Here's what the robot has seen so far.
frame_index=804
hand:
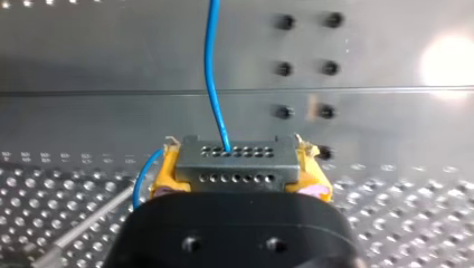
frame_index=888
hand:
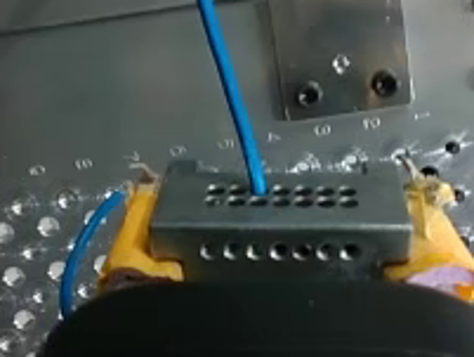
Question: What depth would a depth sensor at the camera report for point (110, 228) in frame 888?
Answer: 12 inches

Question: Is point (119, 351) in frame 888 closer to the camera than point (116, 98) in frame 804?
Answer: Yes

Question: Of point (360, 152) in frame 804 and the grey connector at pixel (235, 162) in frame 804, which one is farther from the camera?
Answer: Point (360, 152) in frame 804

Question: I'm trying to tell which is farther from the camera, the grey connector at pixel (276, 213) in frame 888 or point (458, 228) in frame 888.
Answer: Point (458, 228) in frame 888

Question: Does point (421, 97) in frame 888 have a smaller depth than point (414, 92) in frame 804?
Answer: No

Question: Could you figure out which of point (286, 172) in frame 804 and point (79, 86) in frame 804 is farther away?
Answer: Point (79, 86) in frame 804

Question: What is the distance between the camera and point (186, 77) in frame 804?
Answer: 10 inches

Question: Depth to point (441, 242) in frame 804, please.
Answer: 10 inches

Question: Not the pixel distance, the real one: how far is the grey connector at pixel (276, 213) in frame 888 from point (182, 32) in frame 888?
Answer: 7 inches

